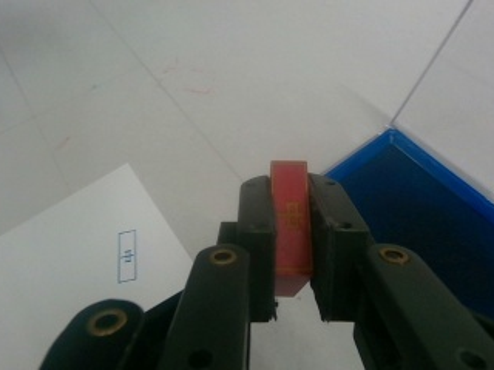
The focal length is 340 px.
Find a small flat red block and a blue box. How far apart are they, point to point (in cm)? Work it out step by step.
Small flat red block: pixel (290, 224), depth ≈ 9.3 cm
Blue box: pixel (454, 232), depth ≈ 16.7 cm
Difference in the image plane ≈ 9.0 cm
Depth difference = 16.7 − 9.3 = 7.4 cm
Total distance = √(difference in the image plane² + depth difference²) = √(9.0² + 7.4²) = 11.7 cm
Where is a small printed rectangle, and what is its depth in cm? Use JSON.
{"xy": [127, 256], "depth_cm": 18.7}
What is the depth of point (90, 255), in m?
0.19
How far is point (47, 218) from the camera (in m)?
0.20
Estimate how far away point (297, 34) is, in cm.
28.2
